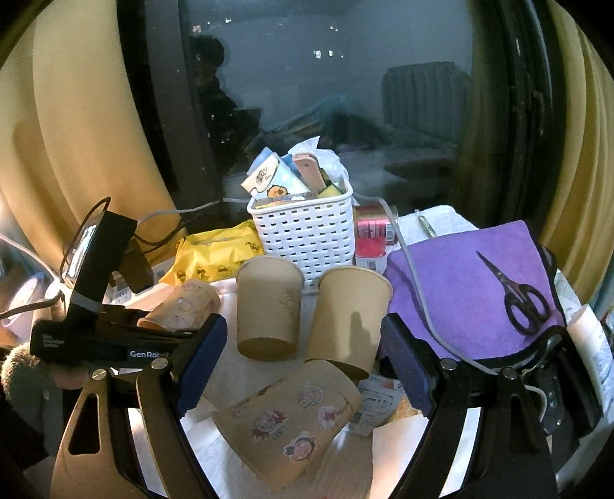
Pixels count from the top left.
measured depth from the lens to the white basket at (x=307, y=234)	22.5 centimetres.
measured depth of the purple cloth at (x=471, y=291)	18.3 centimetres.
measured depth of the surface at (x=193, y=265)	26.3 centimetres.
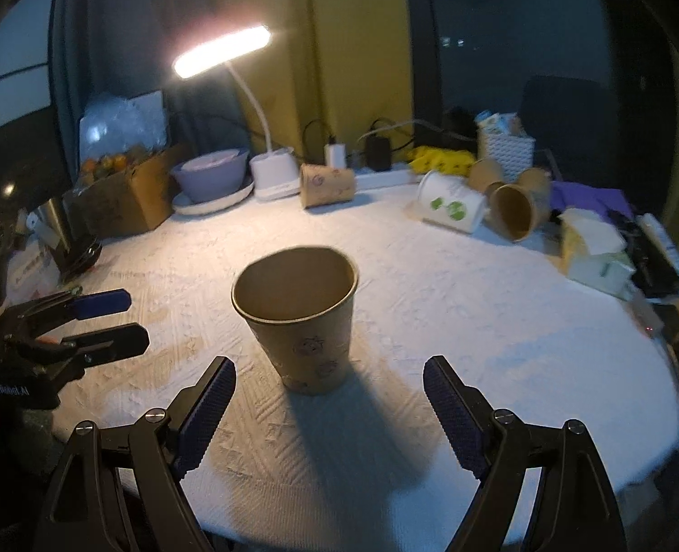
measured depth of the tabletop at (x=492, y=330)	21.0 centimetres.
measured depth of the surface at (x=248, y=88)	42.3 centimetres.
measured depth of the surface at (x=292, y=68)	40.8 centimetres.
